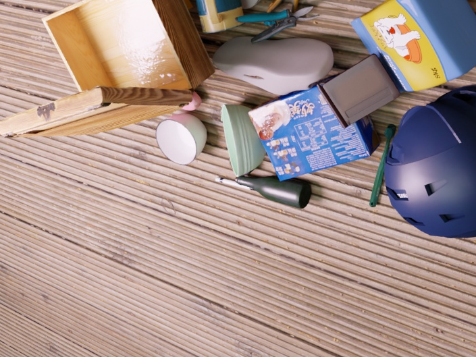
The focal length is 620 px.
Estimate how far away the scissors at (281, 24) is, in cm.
113.0
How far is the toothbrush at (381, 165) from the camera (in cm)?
118.1
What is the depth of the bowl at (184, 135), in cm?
139.4
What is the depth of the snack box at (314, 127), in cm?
117.6
